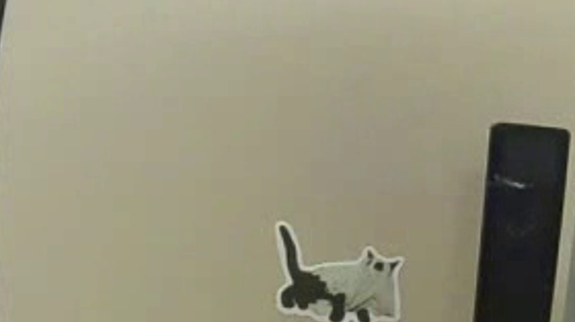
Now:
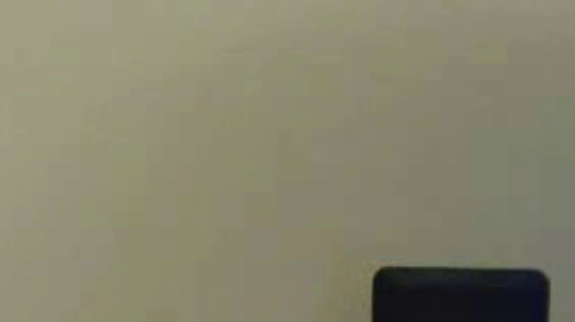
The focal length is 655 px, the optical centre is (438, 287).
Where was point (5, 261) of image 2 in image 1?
[133, 107]
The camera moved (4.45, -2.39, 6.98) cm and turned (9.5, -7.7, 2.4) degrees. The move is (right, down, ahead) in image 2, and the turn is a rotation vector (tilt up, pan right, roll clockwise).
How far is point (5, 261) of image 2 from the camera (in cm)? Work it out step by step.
Match in image 1: (133, 107)
Lens distortion: too large to triangulate
Depth ≈ 16.2 cm
